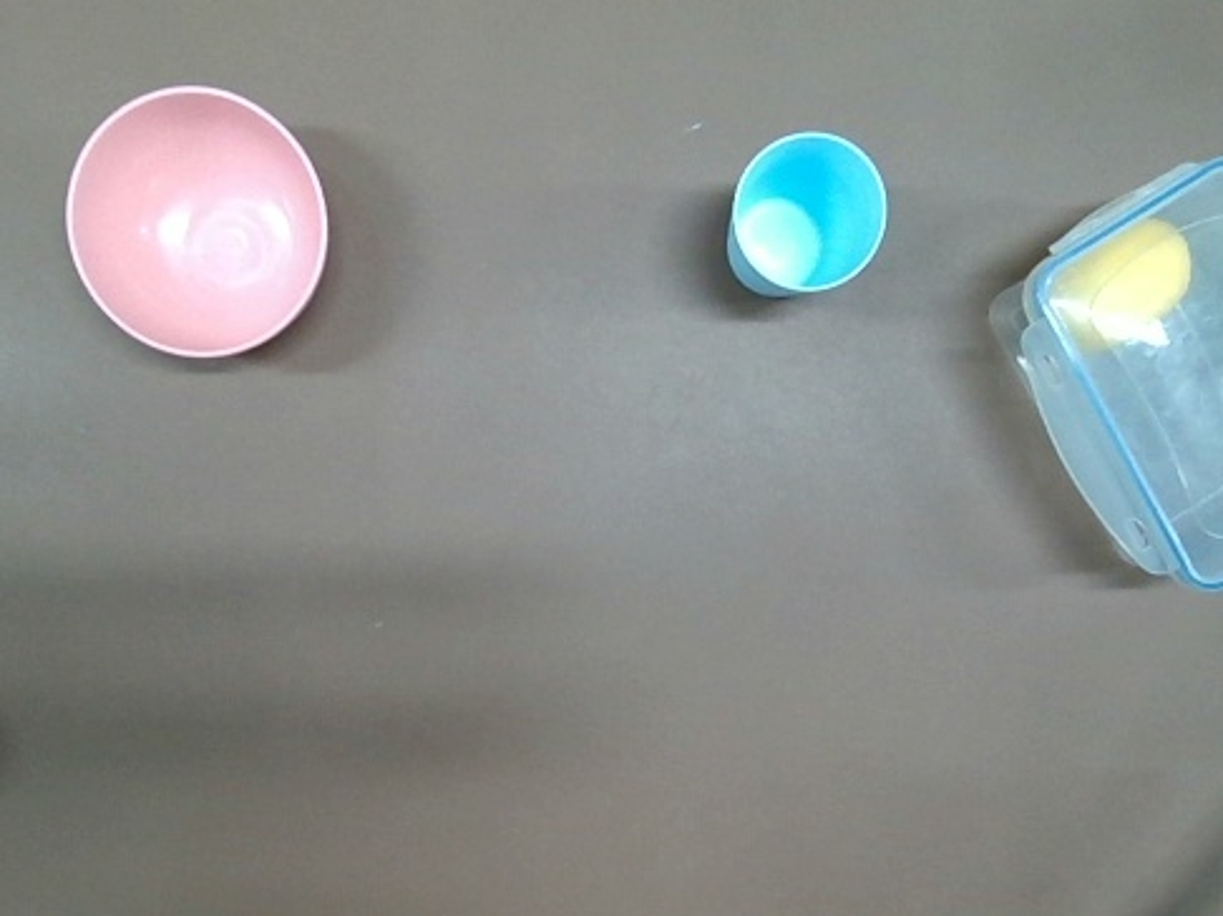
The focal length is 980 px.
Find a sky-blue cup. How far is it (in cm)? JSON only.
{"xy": [811, 197], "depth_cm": 53.4}
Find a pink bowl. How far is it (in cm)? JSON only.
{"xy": [195, 212], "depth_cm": 53.3}
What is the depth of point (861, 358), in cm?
56.5
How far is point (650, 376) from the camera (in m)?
0.564
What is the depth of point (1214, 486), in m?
0.538
